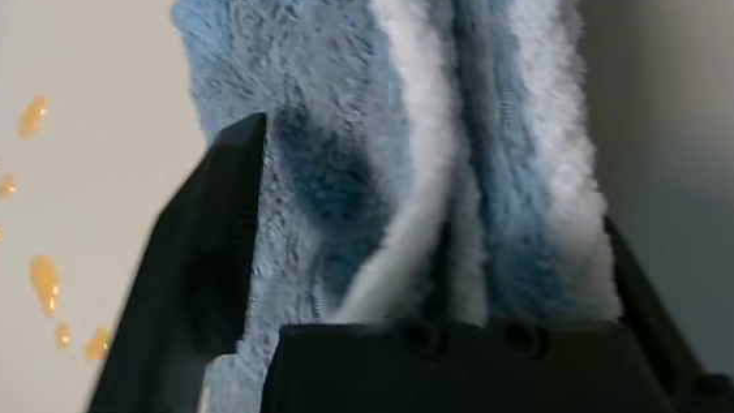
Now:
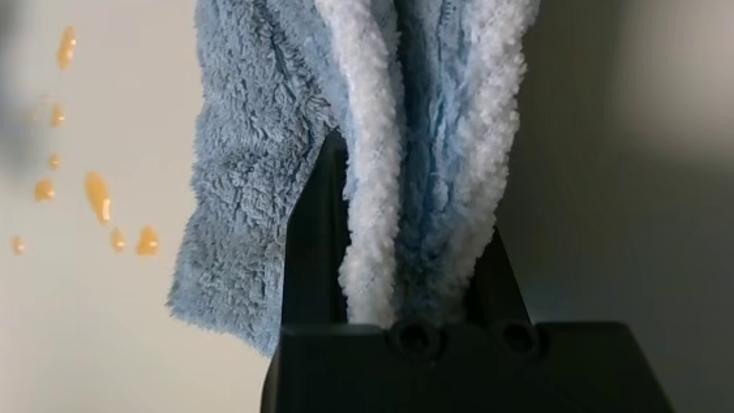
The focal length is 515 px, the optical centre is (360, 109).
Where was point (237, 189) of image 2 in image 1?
hidden
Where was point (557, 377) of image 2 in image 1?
on the gripper
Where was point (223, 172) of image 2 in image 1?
hidden
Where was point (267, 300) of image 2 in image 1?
out of view
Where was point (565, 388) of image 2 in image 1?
on the gripper
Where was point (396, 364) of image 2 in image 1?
on the gripper
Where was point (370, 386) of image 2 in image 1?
on the gripper
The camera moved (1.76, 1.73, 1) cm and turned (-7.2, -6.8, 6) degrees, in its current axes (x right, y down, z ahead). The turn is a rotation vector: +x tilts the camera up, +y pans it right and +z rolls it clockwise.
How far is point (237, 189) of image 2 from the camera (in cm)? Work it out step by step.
Same point in image 1: hidden, so can't triangulate
Estimated depth: about 13.1 cm
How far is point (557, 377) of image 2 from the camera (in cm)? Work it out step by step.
Same point in image 1: it moves with the camera, so can't triangulate
Estimated depth: about 6.2 cm
